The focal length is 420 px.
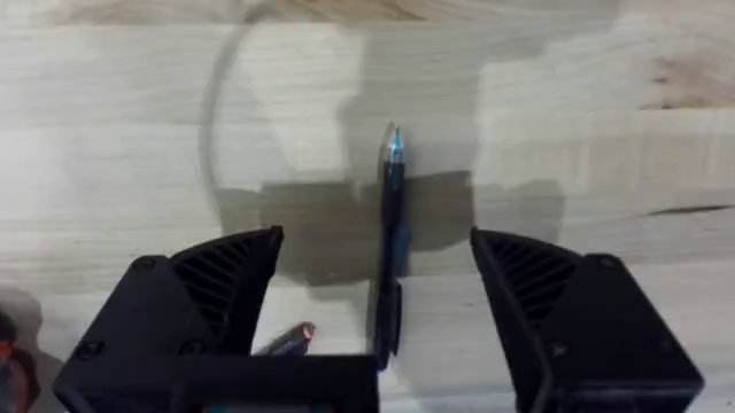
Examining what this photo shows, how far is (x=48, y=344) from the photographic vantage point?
0.239 m

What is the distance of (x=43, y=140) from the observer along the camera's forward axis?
205mm

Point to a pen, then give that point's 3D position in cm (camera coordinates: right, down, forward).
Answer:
(391,248), at (1.0, 2.6, 23.0)

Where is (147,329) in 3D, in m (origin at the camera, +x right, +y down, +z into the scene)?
(-0.073, 0.042, 0.137)

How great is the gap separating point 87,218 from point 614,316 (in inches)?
9.60

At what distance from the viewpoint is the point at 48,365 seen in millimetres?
243

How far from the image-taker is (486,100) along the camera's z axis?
0.215 meters

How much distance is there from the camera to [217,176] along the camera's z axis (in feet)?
0.711

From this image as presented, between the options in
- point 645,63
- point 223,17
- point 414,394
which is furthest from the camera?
point 414,394

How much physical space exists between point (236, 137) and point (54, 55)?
0.288 ft

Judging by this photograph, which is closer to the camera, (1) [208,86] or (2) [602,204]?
(1) [208,86]

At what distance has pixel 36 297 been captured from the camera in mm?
229

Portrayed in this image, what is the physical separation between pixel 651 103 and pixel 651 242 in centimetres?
8.2

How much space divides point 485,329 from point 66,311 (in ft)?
0.792

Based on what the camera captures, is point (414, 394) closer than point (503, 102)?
No

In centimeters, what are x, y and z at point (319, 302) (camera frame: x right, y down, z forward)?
(-3.1, 5.9, 24.4)

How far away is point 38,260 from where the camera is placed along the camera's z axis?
0.223 metres

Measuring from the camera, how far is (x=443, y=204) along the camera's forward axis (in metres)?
0.231
